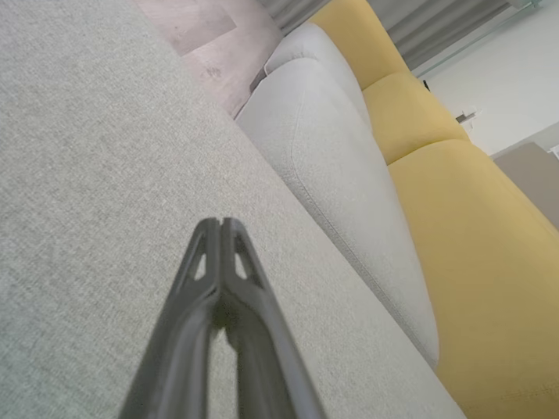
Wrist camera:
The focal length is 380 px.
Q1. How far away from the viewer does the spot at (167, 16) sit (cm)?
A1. 137.0 centimeters

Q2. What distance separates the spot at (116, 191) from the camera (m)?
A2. 0.181 meters

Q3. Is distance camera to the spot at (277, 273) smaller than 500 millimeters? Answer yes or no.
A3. Yes

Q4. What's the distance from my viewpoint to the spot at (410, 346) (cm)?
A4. 52.4 centimeters

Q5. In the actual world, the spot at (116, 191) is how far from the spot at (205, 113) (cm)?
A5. 16.6 centimeters

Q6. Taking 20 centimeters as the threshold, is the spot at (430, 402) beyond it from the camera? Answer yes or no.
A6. Yes

